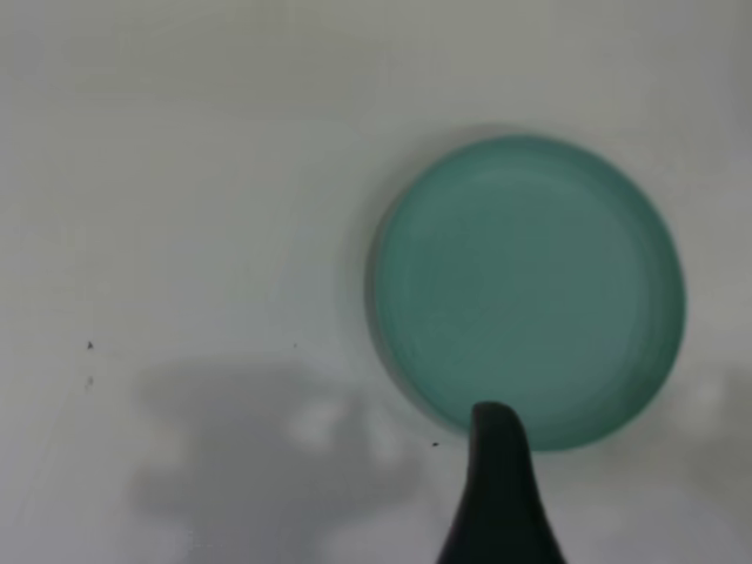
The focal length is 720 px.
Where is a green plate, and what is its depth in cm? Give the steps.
Pixel: (529, 287)
Edge pixels: (378, 246), (681, 334)
Size in the image = √((681 - 378)² + (334 - 246)²) = 316 px
True size ≈ 20.0 cm
Distance from the camera = focal length · true size / size in the image = 720 · 20.0 / 316 = 45.6 cm
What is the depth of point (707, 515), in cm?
46.3
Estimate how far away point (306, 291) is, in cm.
45.4
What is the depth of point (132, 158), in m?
0.454
